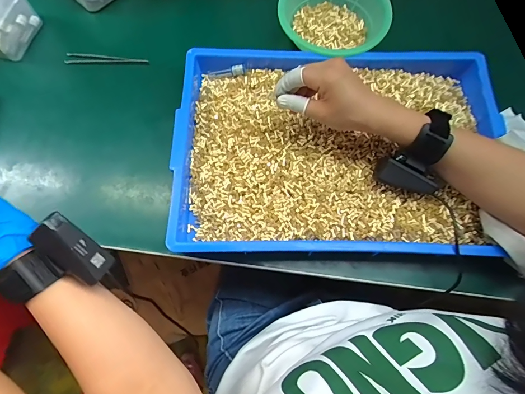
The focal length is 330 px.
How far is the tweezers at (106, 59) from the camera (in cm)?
51.2
